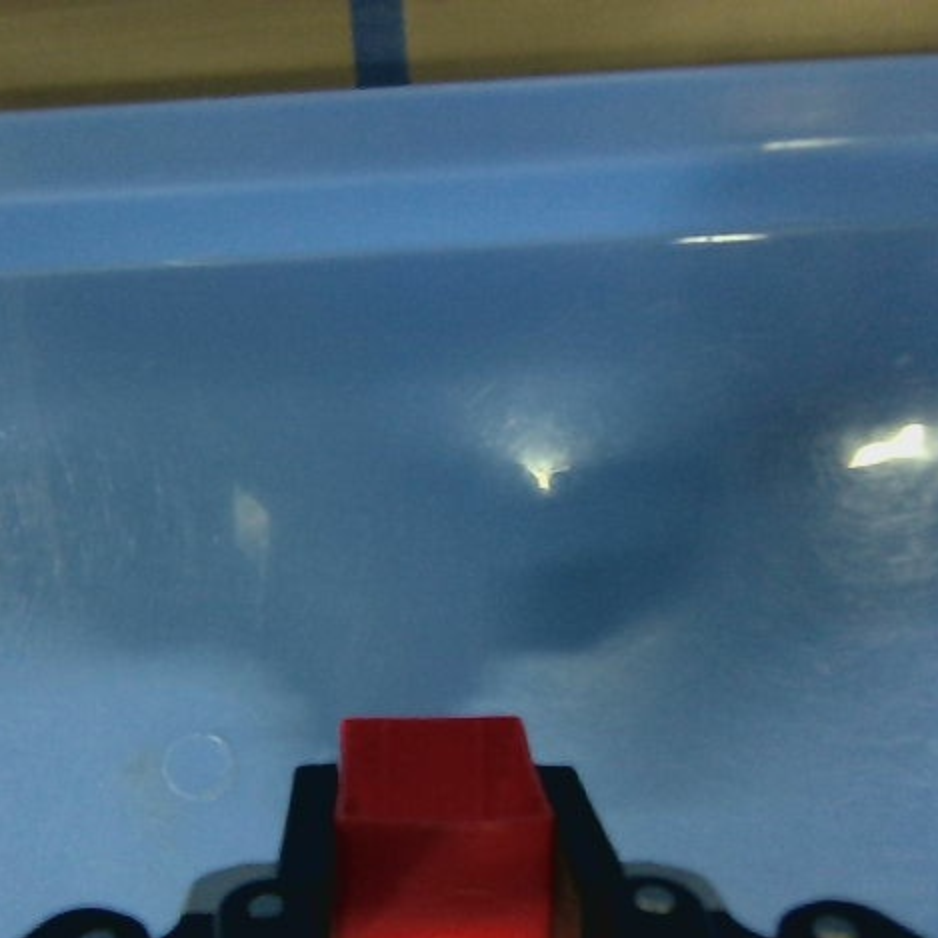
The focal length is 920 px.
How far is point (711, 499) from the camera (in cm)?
19.0
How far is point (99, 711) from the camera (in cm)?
20.4
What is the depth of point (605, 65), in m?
0.17
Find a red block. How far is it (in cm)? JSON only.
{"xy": [445, 839], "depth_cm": 13.3}
